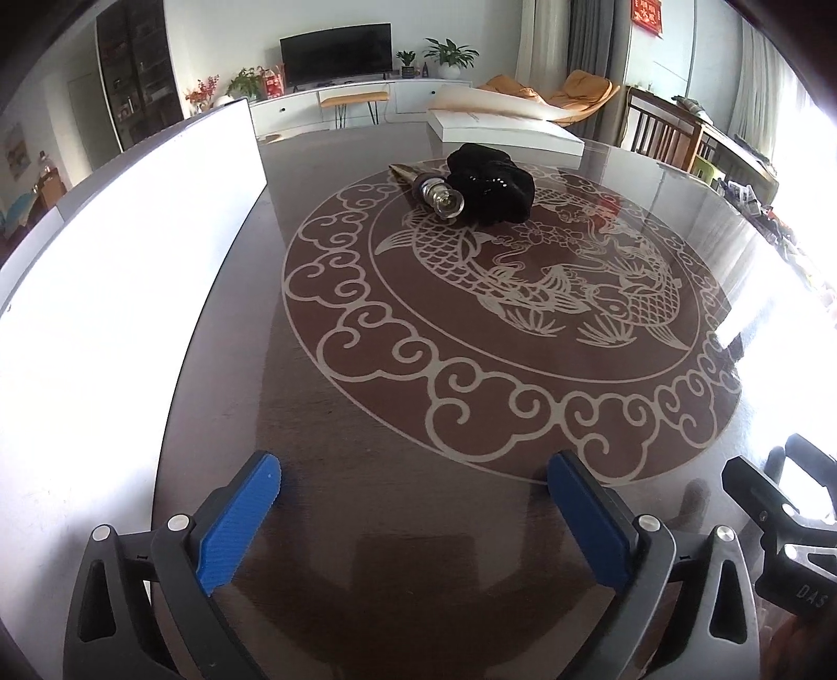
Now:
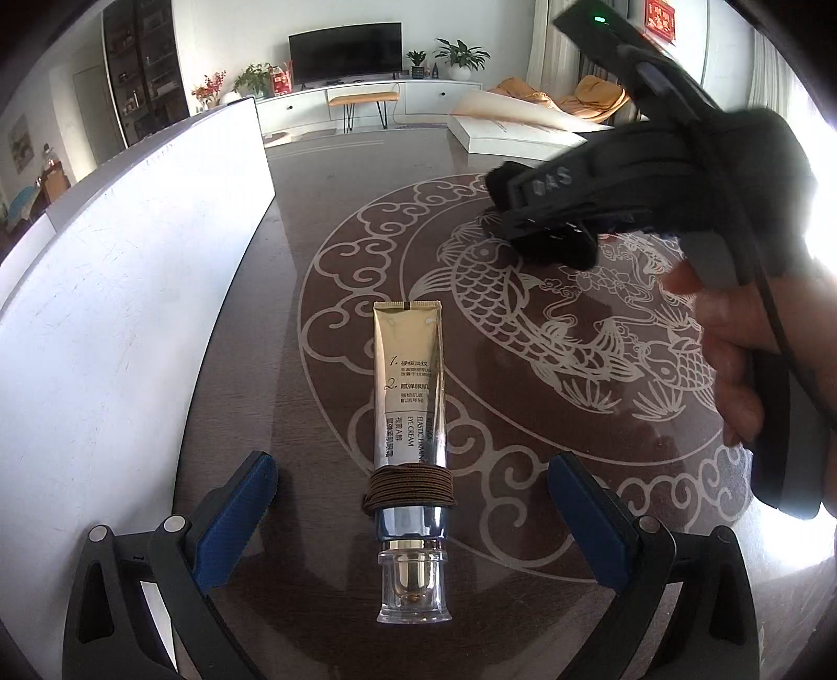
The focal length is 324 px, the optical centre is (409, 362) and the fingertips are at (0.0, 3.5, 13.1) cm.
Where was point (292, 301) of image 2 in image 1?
[278, 261]
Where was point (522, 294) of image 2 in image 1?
[474, 246]
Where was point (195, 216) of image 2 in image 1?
[189, 210]
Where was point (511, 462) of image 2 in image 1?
[455, 369]
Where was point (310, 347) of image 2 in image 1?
[291, 291]
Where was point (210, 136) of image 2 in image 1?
[204, 135]
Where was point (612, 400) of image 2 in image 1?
[556, 326]
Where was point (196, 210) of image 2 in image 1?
[190, 205]
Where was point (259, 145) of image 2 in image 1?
[253, 144]
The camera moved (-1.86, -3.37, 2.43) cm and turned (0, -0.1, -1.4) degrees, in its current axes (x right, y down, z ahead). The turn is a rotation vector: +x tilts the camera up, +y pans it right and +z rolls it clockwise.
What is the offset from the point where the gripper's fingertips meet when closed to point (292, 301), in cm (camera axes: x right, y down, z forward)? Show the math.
Match in image 1: (278, 261)
Lens distortion: too large to triangulate
Estimated depth ~ 16.3 cm
Right of the camera ~ -6.3 cm
Down from the camera ~ -3.2 cm
From the fingertips = (right, down, depth) - fingertips = (-6.3, -3.2, 16.3) - (0.0, 3.5, 13.1) = (-6.3, -6.7, 3.2) cm
Between the fingers? no
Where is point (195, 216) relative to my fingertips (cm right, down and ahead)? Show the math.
Match in image 1: (189, 210)
Lens distortion: too large to triangulate
Estimated depth ~ 12.7 cm
Right of the camera ~ -11.0 cm
Down from the camera ~ -7.5 cm
From the fingertips = (right, down, depth) - fingertips = (-11.0, -7.5, 12.7) - (0.0, 3.5, 13.1) = (-11.0, -11.0, -0.4) cm
Between the fingers? no
